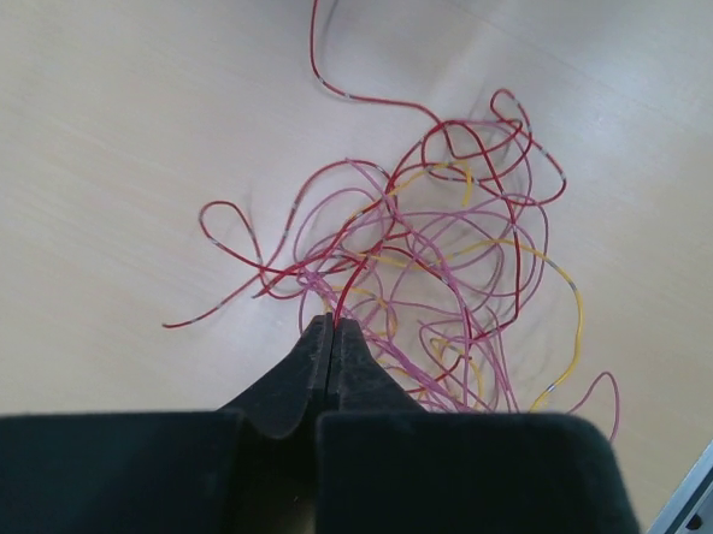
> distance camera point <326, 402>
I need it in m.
0.081
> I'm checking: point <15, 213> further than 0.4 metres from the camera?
No.
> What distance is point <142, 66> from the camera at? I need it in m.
0.234
